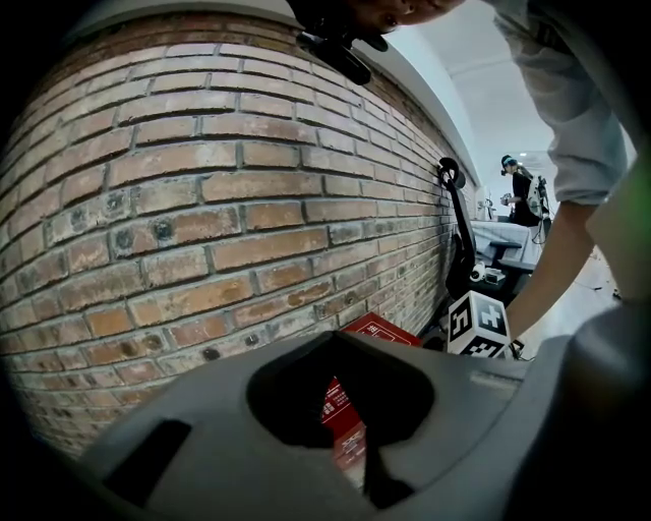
Estimate how far from the lens point column 299, row 161 is.
28.1 cm
Estimate how far from the lens point column 228, row 342 is.
25.0 cm
Estimate how far from the lens point column 269, row 216 is.
26.8 cm
Estimate how far from the lens point column 216, row 162 is.
19.7 cm
Estimate how far from the lens point column 300, row 212 is.
30.3 cm
Estimate how far from the lens point column 364, row 268 is.
43.9 cm
From where this photo was taken, how far away is point column 343, row 169?
34.6 cm
For the log: distance between point column 343, row 169 and point column 269, row 216?
22.0 cm
